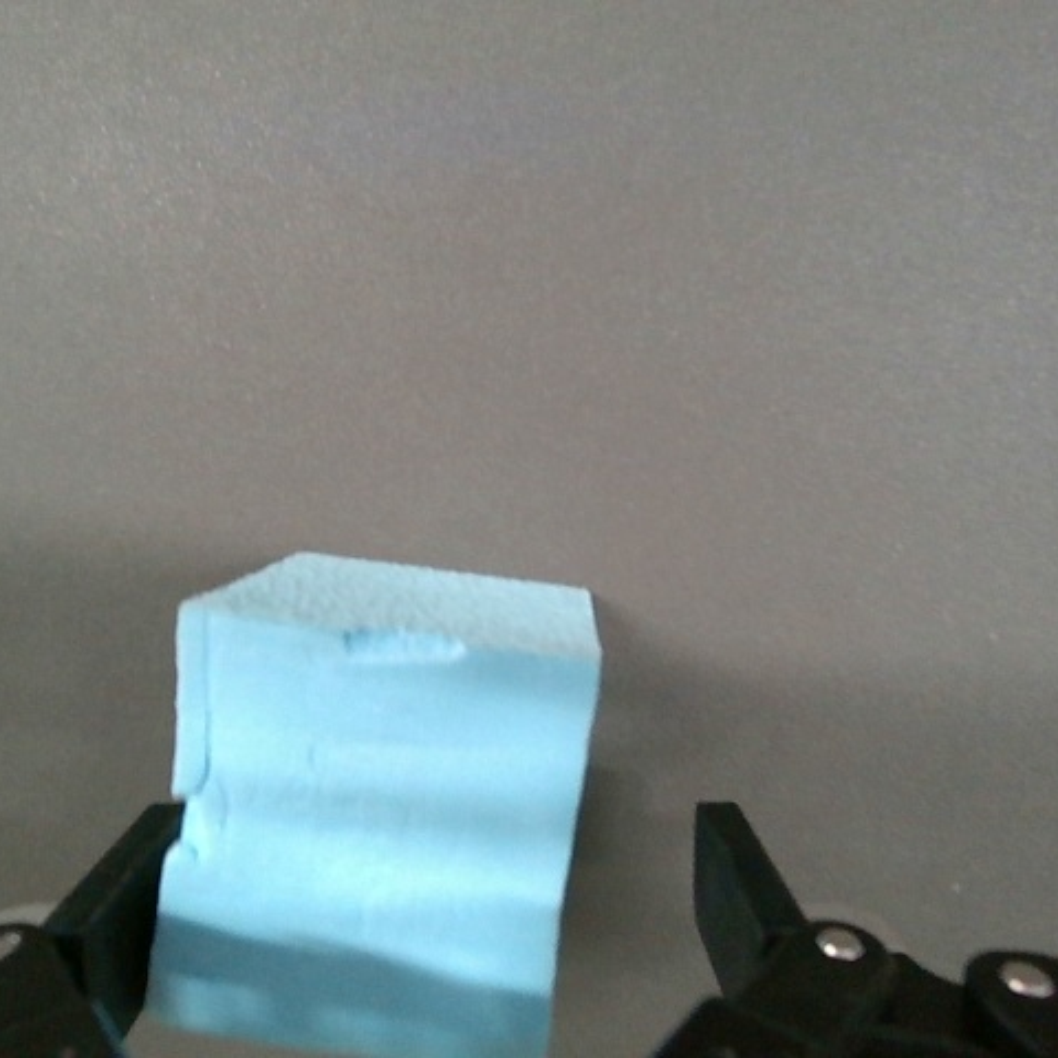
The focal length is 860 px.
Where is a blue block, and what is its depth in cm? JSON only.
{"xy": [386, 717], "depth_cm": 11.7}
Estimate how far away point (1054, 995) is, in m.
0.092
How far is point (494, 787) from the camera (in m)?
0.117
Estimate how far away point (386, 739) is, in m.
0.117
